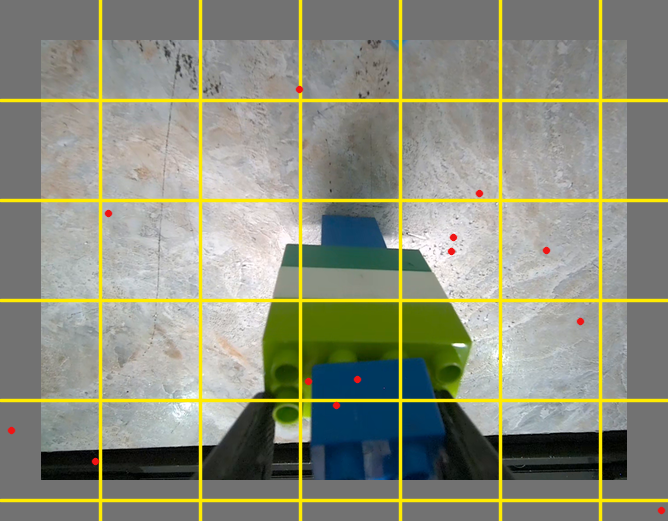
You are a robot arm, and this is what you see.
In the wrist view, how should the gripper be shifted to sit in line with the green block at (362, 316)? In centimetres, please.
0 cm to the right, 2 cm up

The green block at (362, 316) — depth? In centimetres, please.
10 cm

